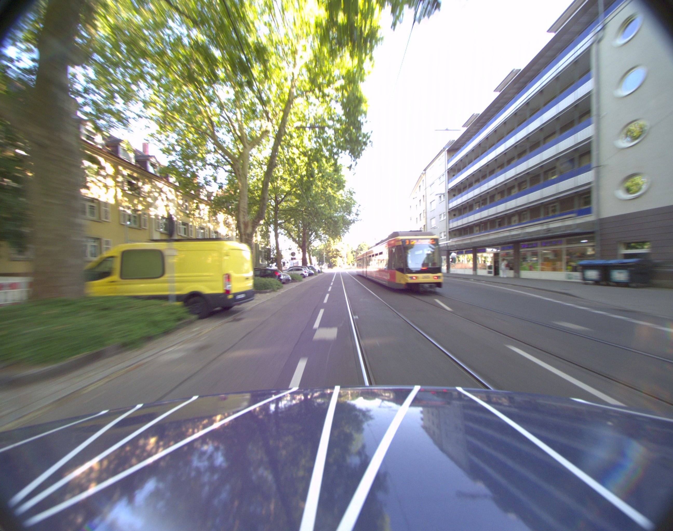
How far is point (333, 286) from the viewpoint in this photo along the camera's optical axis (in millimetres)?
18487

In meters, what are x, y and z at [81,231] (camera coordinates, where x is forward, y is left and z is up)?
(5.27, 5.72, 0.82)

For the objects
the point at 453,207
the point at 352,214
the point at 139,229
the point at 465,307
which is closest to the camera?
the point at 465,307

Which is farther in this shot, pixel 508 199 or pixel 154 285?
pixel 508 199

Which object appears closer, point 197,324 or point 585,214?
point 197,324

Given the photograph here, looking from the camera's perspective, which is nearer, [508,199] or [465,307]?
[465,307]

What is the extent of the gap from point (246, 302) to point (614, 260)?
1836 cm

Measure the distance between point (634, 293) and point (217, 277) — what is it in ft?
56.2

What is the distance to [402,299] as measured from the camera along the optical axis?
10.9m

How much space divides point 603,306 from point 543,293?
10.6 feet

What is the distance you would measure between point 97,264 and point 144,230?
57.6 feet

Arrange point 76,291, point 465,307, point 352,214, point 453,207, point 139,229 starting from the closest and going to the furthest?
1. point 76,291
2. point 465,307
3. point 139,229
4. point 453,207
5. point 352,214

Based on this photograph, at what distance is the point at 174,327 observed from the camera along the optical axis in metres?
6.22

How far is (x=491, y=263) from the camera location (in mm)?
24167

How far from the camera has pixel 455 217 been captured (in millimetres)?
32934

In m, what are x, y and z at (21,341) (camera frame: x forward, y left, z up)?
(3.89, 5.20, -1.20)

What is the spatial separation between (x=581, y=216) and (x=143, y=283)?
2309 cm

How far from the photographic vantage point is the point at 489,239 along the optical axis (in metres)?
22.1

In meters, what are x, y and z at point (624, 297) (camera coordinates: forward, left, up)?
(9.78, -11.86, -1.22)

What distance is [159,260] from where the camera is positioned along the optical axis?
7.06m

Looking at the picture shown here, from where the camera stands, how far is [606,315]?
722 centimetres

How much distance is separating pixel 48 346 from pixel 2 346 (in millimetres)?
837

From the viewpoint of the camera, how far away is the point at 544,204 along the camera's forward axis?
1968cm
